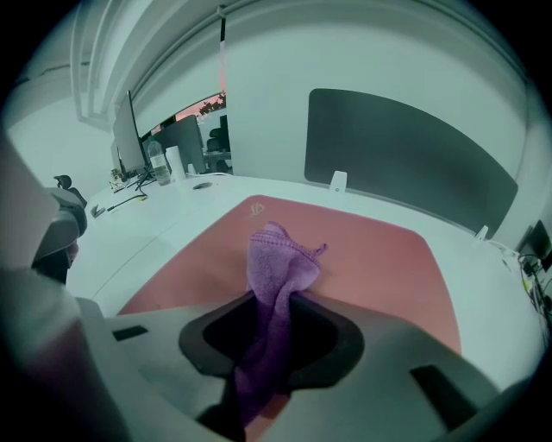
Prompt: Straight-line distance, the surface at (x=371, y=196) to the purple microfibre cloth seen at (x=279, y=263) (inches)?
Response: Close to 13.9 in.

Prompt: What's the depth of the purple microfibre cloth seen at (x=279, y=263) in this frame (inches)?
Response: It's roughly 3.9 in from the lens.

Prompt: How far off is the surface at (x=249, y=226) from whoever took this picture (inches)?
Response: 8.4 in from the camera.

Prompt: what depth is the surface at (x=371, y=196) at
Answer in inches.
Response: The surface at (x=371, y=196) sits about 12.3 in away.

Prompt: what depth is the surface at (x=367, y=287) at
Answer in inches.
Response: It's roughly 4.9 in from the lens.

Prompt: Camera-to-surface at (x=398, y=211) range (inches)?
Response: 10.1 in from the camera.

